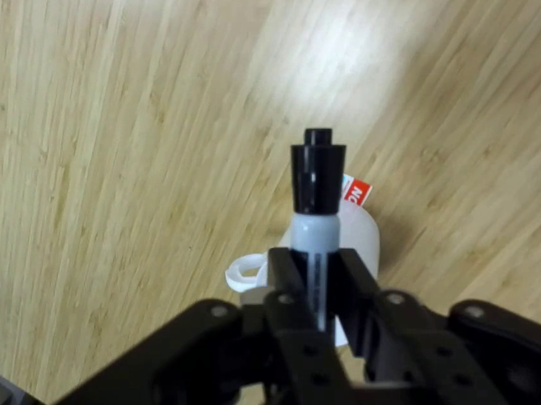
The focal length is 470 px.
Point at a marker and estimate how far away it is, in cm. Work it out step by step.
Location: (318, 156)
Edge pixels: (291, 228), (339, 231)
Size in pixels = √((339 − 291)² + (231 − 228)²) = 48 px
Actual size ≈ 1.6 cm
Depth = focal length × actual size / size in pixels = 470 × 1.6 / 48 = 15.7 cm
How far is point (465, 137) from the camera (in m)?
0.29
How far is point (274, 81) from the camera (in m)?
0.31
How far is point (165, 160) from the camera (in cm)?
36.9
